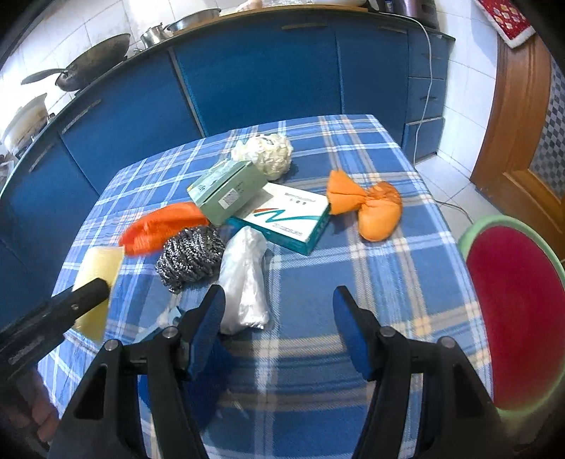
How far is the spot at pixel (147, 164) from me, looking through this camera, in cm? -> Roughly 36.6 centimetres from the viewpoint.
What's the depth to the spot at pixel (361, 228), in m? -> Looks like 0.156 metres.
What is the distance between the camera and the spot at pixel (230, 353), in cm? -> It's about 13.1 centimetres away.
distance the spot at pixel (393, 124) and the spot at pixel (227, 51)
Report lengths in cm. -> I get 73.8 centimetres.
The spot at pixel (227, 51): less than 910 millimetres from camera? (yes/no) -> yes
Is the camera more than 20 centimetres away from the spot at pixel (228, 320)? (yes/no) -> no
